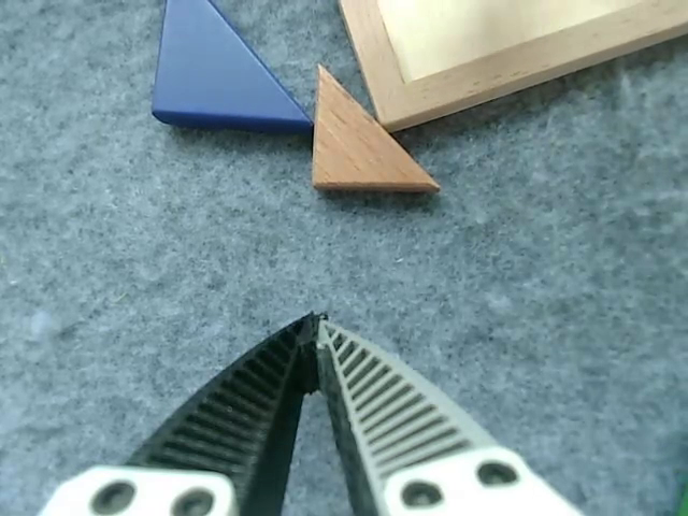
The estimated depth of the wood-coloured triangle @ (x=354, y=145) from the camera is 13 centimetres.
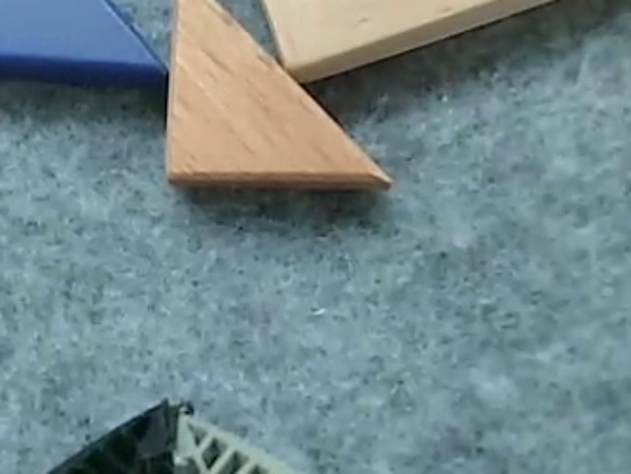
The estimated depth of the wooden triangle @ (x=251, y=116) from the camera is 13 centimetres.
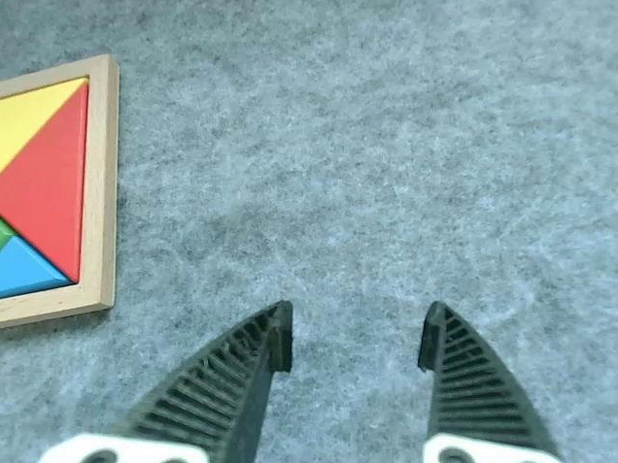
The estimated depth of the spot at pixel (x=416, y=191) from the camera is 16 centimetres.
